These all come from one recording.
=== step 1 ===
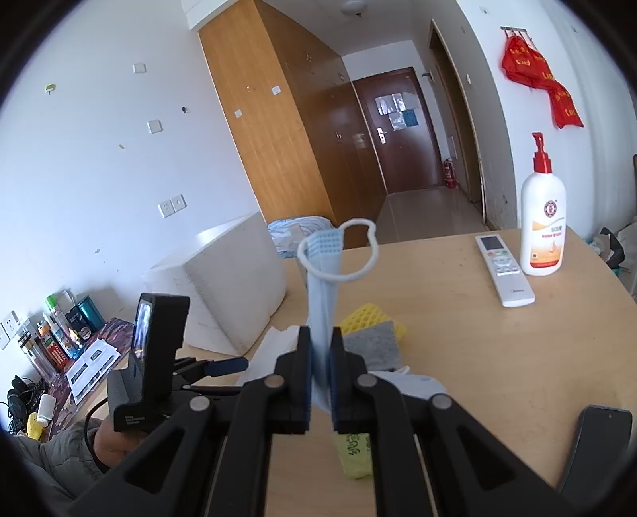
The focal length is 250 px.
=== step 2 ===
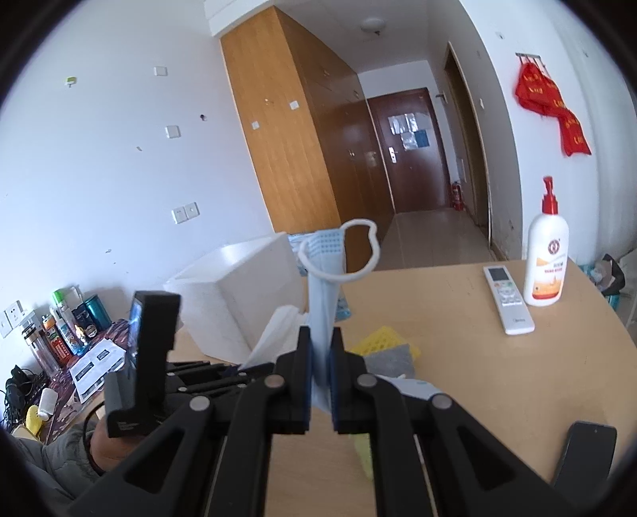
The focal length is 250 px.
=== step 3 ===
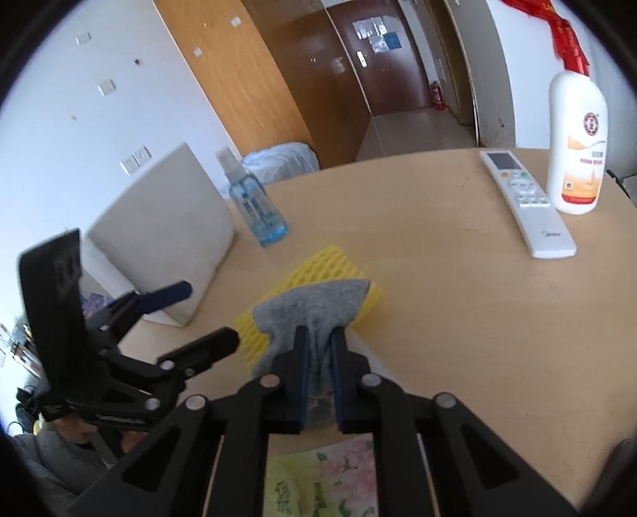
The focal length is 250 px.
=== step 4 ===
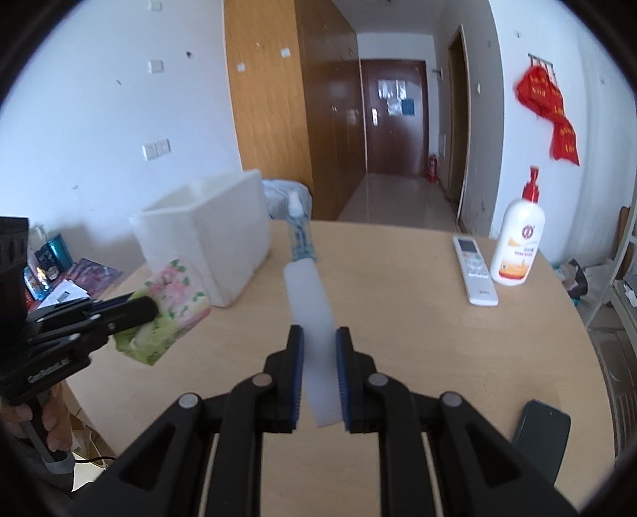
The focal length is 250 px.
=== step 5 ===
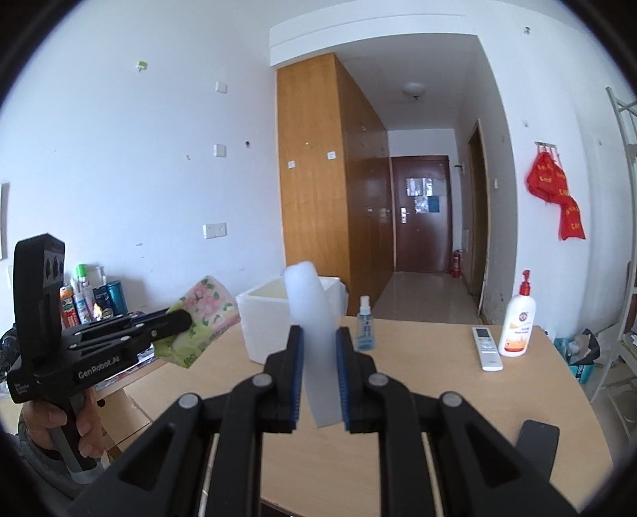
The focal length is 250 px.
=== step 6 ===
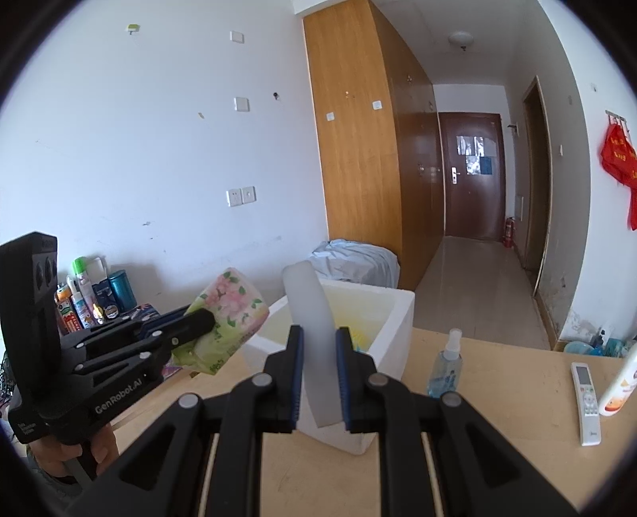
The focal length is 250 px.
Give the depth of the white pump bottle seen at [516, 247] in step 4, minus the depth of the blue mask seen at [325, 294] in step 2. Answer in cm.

17.4 cm

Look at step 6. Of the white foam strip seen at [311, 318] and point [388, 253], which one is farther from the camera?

point [388, 253]

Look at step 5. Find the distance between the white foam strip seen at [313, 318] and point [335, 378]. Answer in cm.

3.4 cm

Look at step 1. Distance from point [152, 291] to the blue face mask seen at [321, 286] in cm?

36.4 cm

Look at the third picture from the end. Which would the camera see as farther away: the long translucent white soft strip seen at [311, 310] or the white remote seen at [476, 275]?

the white remote

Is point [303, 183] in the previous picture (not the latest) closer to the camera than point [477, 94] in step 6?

yes

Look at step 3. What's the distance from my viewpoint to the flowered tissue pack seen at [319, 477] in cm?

8.7 cm

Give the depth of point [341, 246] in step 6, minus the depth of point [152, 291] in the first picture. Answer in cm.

140.1 cm

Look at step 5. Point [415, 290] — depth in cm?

313.9 cm

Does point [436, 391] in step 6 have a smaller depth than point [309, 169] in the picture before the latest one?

yes

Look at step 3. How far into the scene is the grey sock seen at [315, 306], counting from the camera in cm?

13.3 cm

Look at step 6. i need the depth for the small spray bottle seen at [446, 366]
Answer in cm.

28.1 cm

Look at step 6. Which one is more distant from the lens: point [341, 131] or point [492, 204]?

point [492, 204]

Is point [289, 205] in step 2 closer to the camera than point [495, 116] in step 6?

yes

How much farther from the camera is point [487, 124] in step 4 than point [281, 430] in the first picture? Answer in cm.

110.1 cm

